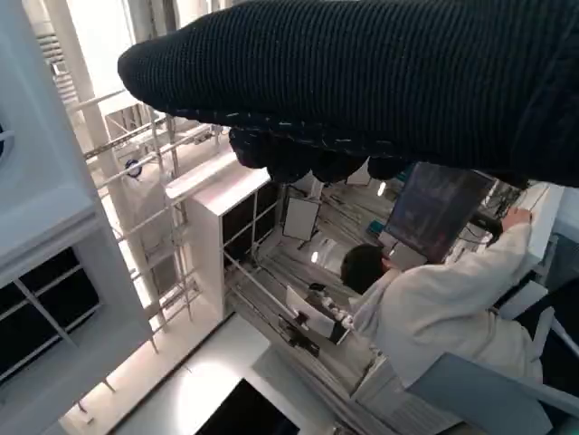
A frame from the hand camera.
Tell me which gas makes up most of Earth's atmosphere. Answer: Nitrogen makes up most of Earth's atmosphere.
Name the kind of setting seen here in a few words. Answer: An indoor workspace or lab
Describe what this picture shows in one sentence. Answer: A black ribbed glove or gripper covering hangs across the top of a tilted view of a room, where a dark-haired person in a pale top sits near a large dark screen.
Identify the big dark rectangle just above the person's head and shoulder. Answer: It looks like a monitor screen.
Looking at this photo, is the surface at 395,344 farther from the camera than the surface at 336,82? Write 1 for yes and 0 for no. Answer: 1
Which has the lower depth value, the white coat seen at 443,313 or the surface at 364,90? Tell me briefly. Answer: It's the surface at 364,90.
Tell me the distance from the viewpoint to the surface at 480,297. Tell me briefly. Answer: It's 100.2 centimetres away.
